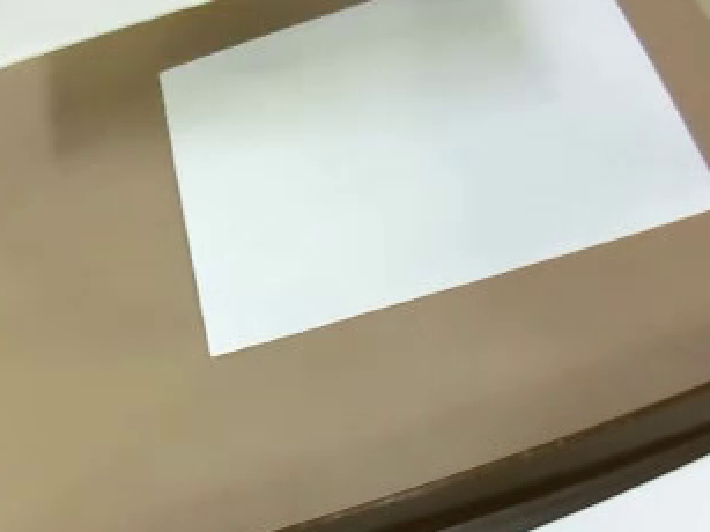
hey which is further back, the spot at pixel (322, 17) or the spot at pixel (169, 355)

The spot at pixel (322, 17)

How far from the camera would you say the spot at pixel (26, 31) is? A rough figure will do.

43 cm

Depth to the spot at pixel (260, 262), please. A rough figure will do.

47 cm

